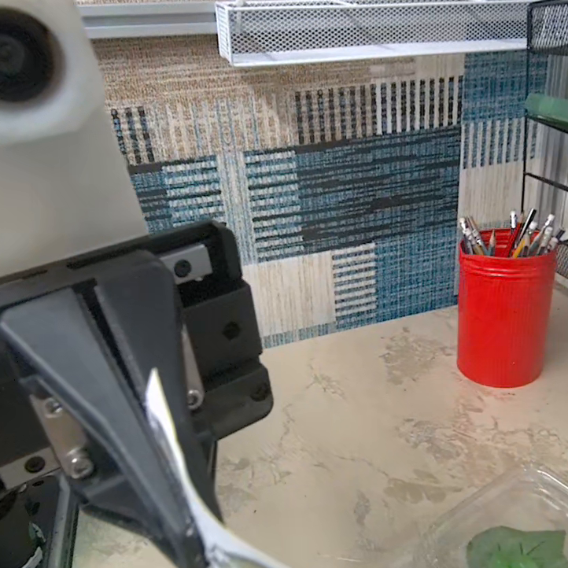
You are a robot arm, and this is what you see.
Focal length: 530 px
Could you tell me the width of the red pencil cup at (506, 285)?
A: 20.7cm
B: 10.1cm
B

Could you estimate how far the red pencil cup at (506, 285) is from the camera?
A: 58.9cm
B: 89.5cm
A

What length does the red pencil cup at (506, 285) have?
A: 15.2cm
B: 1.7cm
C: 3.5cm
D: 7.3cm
A

